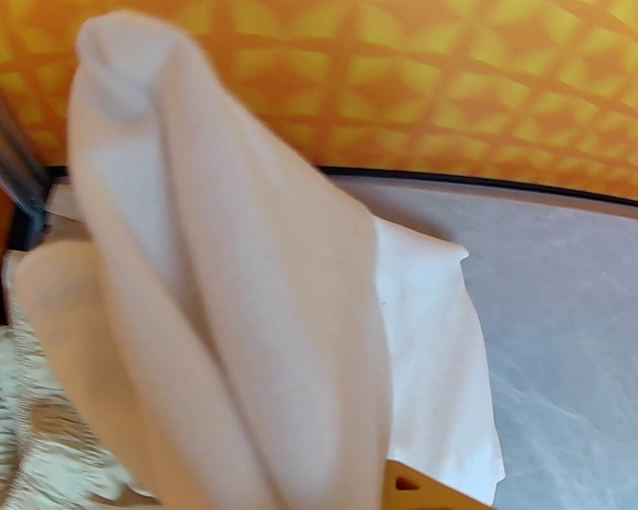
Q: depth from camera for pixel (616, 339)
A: About 355mm
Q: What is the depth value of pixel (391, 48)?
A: About 250mm
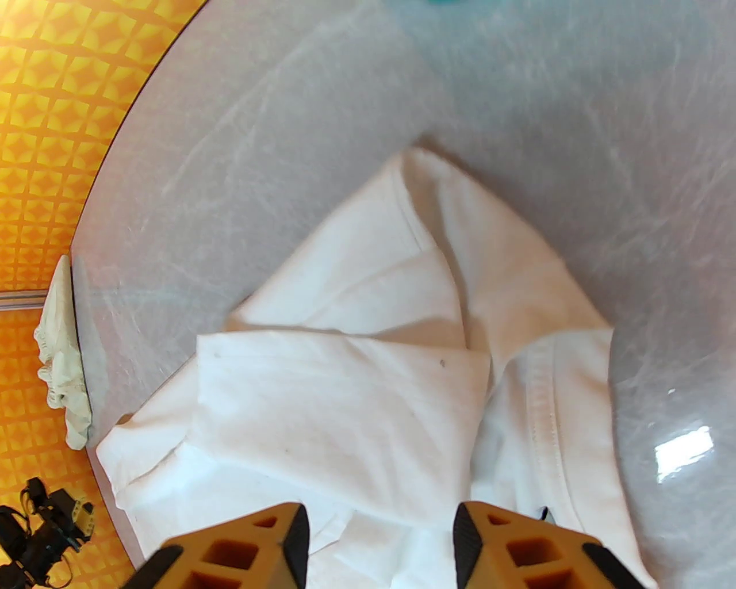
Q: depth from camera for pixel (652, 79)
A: About 99mm
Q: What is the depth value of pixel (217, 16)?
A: About 275mm
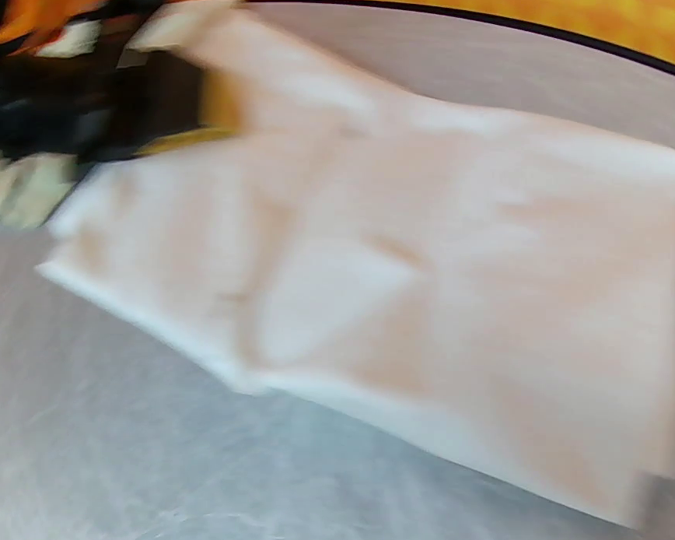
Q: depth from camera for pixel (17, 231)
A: About 436mm
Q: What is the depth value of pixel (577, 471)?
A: About 222mm
